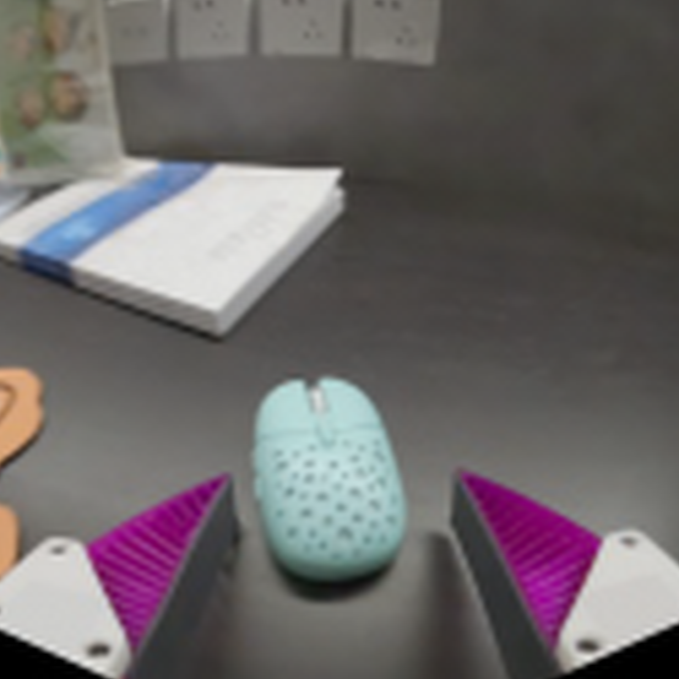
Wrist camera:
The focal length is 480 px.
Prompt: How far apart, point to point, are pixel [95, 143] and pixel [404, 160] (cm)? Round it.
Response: 36 centimeters

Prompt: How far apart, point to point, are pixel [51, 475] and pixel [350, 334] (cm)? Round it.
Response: 20 centimeters

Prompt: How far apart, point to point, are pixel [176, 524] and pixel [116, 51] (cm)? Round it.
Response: 57 centimeters

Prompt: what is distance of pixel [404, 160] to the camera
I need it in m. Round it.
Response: 0.51 meters

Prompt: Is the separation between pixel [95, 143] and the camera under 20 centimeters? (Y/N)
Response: N

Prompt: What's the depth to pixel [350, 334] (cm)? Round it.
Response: 31 centimeters

